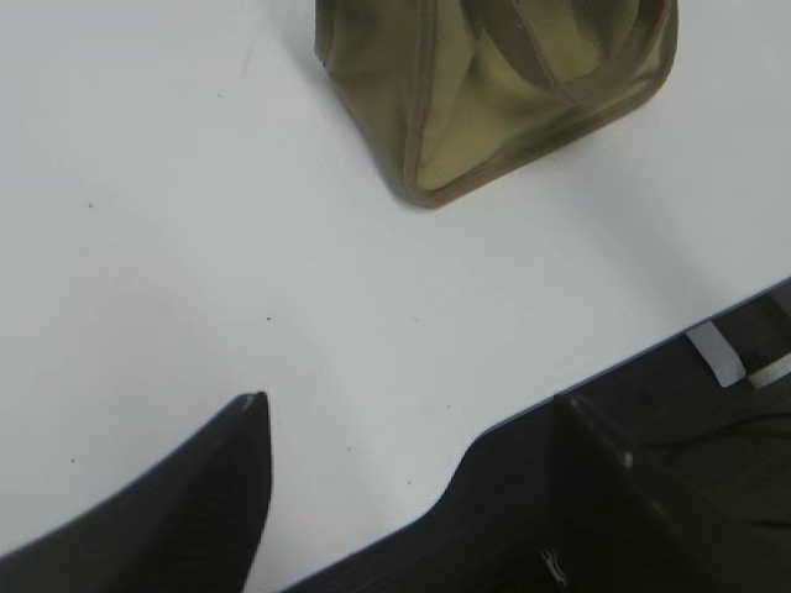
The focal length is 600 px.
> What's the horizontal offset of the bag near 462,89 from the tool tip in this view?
2.9 cm to the right
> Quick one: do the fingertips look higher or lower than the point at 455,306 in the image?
lower
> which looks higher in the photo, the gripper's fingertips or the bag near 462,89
the bag near 462,89
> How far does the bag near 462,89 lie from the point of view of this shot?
31.0 cm
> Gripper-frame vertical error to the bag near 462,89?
5.5 cm up
